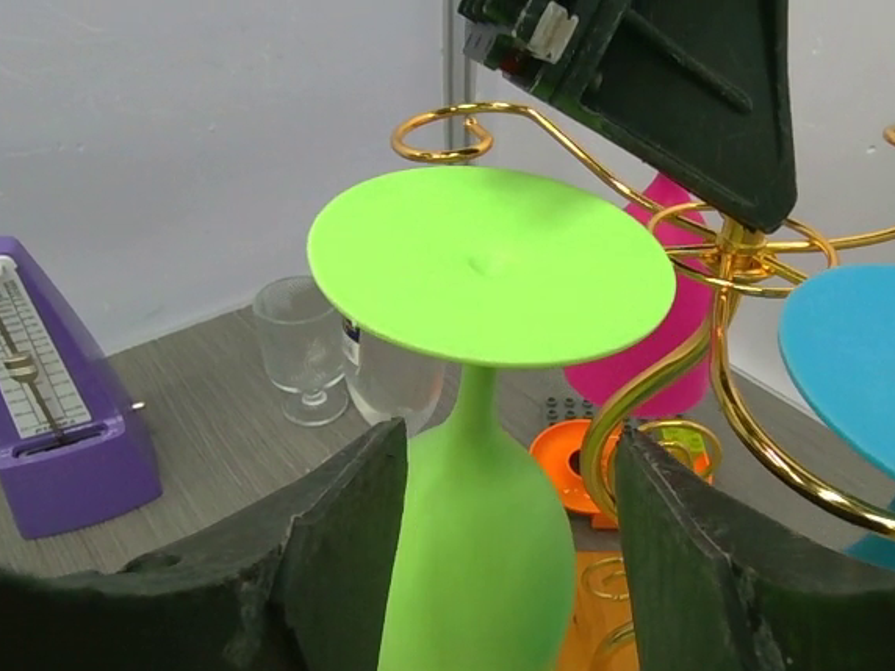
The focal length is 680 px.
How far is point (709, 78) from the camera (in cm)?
16.4
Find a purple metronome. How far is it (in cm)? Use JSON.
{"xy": [64, 429], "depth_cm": 46.3}
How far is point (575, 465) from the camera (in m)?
0.54
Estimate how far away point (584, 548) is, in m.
0.50
